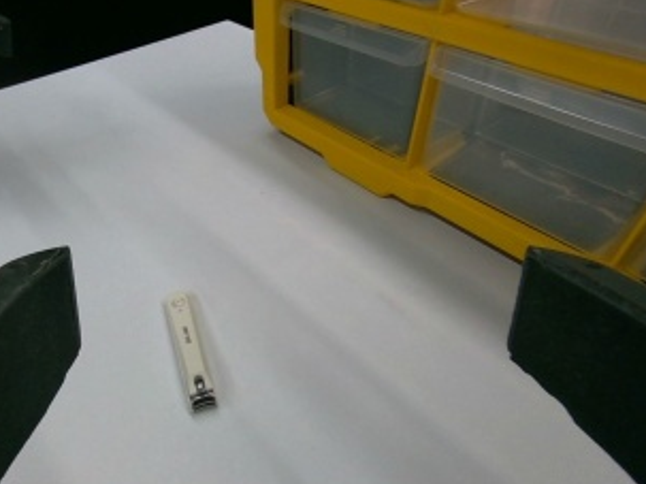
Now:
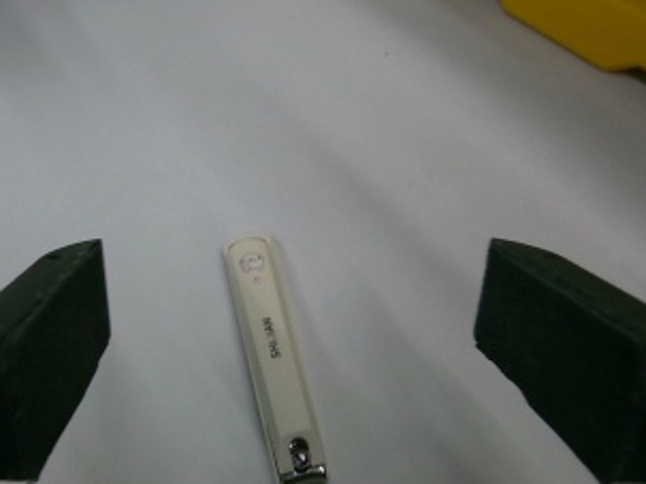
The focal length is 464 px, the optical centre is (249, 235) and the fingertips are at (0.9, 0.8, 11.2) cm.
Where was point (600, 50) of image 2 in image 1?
[374, 186]
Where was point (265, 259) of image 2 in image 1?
[185, 300]
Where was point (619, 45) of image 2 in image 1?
[381, 183]
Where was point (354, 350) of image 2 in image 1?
[234, 344]
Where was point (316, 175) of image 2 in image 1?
[216, 260]
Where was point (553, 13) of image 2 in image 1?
[350, 167]
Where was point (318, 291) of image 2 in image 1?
[217, 318]
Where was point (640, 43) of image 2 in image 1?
[388, 182]
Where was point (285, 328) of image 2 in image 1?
[195, 330]
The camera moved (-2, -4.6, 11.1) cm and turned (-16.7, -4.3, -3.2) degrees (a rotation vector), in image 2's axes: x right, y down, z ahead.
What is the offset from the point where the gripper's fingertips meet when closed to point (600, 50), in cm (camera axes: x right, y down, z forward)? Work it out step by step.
Match in image 1: (374, 186)
Lens distortion: small
With the camera's turn undone = (374, 186) rotated by (16.7, 4.3, 3.2) degrees = (431, 47)
Shift in x = 431 - 600 = -169 px
Pixels from centre = 431 - 249 = 182 px
Depth = (focal length × move right - pixels from centre × move ahead) / shift = (464 × (-2) - 182 × 11.1) / (-169) = (-928 - 2020.2) / (-169) = -2948.2 / (-169) = 17.4 cm
Right of the camera ≈ 13.3 cm
Down from the camera ≈ -7.1 cm
From the fingertips = (right, down, depth) - fingertips = (13.3, -7.1, 17.4) - (0.9, 0.8, 11.2) = (12.4, -7.9, 6.2) cm
Between the fingers? no
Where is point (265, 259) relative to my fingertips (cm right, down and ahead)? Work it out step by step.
Match in image 1: (185, 300)
Lens distortion: small
With the camera's turn undone = (185, 300) rotated by (16.7, 4.3, 3.2) degrees = (221, 161)
Shift in y = 161 - 259 = -98 px
Pixels from centre = 161 - 235 = -74 px
Depth = (focal length × move down - pixels from centre × move ahead) / shift = (464 × (-4.6) - (-74) × 11.1) / (-98) = (-2134.4 - (-821.4)) / (-98) = -1313 / (-98) = 13.4 cm
Right of the camera = (x - centre x) × depth / focal length = (265 - 249) × 13.4 / 464 = 0.5 cm
Down from the camera = (y - centre y) × depth / focal length = (259 - 235) × 13.4 / 464 = 0.7 cm
From the fingertips = (right, down, depth) - fingertips = (0.5, 0.7, 13.4) - (0.9, 0.8, 11.2) = (-0.4, -0.1, 2.2) cm
Between the fingers? no
